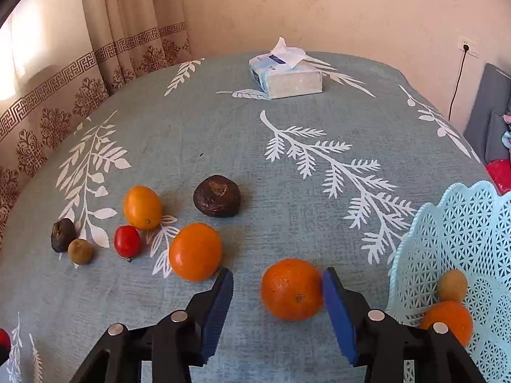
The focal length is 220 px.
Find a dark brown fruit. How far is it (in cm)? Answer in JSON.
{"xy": [216, 196], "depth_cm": 17.7}
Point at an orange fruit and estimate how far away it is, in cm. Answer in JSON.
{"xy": [291, 283], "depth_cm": 12.1}
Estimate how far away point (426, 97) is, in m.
0.955
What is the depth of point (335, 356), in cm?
11.7
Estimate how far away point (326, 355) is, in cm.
11.8
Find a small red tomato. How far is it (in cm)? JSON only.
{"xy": [128, 240], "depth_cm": 15.7}
